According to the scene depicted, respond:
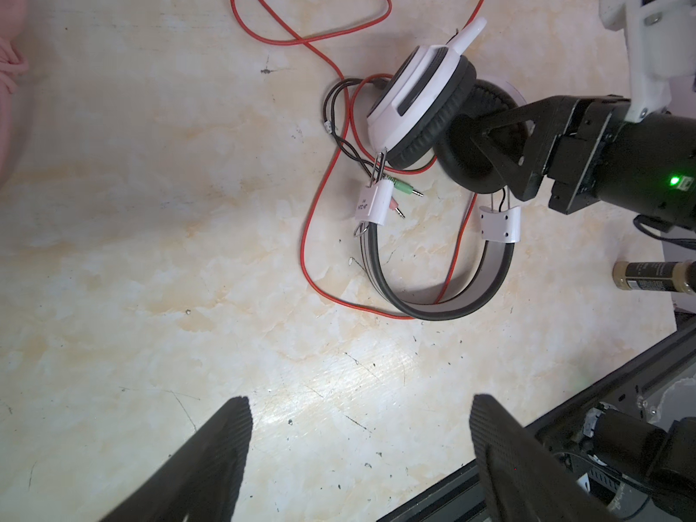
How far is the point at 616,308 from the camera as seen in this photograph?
0.41 meters

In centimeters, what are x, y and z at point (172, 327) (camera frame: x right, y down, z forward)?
(-13.8, 4.8, 23.8)

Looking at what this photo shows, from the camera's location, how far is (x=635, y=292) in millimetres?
427

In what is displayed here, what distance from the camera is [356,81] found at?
0.29 metres

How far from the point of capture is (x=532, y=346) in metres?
0.36

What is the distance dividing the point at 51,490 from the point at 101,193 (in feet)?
0.64

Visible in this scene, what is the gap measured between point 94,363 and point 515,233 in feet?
1.23

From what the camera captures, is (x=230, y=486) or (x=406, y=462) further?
(x=406, y=462)

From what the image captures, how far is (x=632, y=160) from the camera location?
0.17 meters

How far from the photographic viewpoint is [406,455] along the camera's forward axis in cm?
30.3

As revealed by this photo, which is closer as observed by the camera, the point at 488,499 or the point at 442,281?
the point at 488,499

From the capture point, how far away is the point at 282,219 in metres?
0.27

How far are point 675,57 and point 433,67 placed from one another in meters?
0.14

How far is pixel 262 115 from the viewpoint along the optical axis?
260 millimetres

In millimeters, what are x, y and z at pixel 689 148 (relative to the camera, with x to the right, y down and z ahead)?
(193, -59, 155)

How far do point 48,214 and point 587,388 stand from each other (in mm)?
597

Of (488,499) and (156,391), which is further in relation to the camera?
(156,391)
